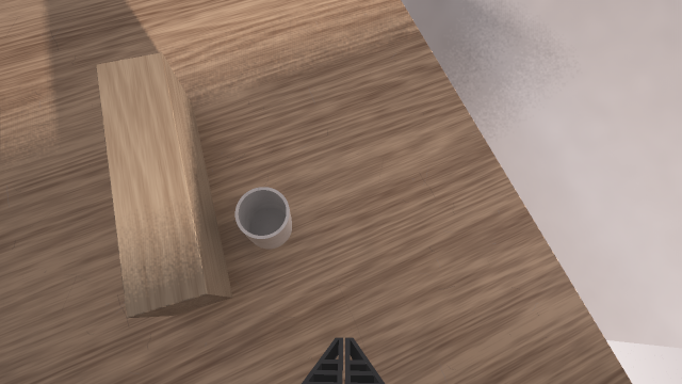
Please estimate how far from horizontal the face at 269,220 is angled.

Approx. 0°.

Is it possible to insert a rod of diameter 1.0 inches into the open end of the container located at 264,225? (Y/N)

Y.

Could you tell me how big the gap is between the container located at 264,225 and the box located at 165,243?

Approx. 1.2 inches.

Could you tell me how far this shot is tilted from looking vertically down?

Approx. 19°.

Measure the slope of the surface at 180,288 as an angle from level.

Approx. 0°.

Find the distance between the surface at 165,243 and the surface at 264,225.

Approx. 5.1 inches.

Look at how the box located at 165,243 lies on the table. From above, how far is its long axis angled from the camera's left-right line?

Approx. 73°.

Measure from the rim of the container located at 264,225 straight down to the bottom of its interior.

Approx. 2.6 inches.

